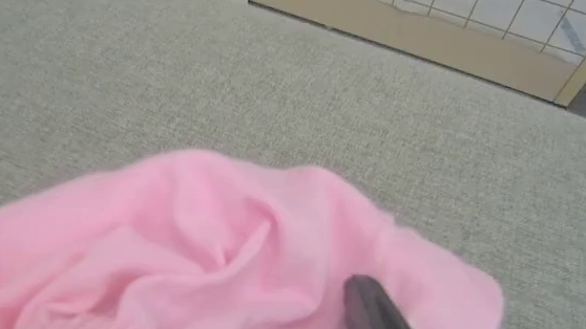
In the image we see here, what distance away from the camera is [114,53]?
0.628 feet

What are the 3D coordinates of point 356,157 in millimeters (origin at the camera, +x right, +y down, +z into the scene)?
(20, -2, 174)

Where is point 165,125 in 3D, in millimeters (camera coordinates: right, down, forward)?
(-43, -13, 172)

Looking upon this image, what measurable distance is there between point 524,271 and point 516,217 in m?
0.019

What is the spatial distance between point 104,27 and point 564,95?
61.1cm

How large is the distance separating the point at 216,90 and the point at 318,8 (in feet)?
1.848

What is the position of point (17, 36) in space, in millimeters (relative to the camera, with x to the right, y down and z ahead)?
(-104, -49, 191)

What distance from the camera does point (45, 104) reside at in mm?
171

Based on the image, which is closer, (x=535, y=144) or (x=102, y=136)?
(x=102, y=136)

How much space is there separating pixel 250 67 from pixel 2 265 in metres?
0.123

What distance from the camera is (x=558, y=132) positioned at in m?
0.198

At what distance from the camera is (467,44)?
2.221 ft

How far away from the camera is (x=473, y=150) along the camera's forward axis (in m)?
0.186

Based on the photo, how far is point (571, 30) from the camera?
24.44 inches

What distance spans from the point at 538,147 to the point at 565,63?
51.7 centimetres

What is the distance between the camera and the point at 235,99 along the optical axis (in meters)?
0.185

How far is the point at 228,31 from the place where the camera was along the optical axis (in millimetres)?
208

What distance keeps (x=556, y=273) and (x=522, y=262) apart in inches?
0.40

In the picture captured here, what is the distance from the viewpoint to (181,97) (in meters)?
0.181
